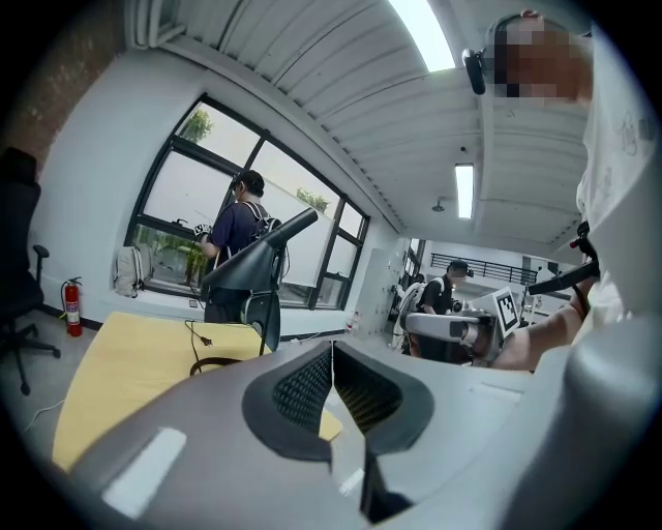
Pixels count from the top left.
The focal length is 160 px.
The distance between the lens and pixel column 356, row 160 is 2.1 m.
The depth at pixel column 355, row 300 is 3.2 m.
The nearer to the camera, of pixel column 187, row 240 and pixel column 356, row 182, is pixel column 187, row 240.
The image puts pixel column 200, row 269 at a depth of 1.4 m.
The z-distance from the camera to pixel column 361, row 313 is 2.9 m.
The estimated distance from pixel column 187, row 240 to pixel column 355, row 300 is 2.9 m.
The range from the camera to pixel column 439, row 202 is 2.0 m.
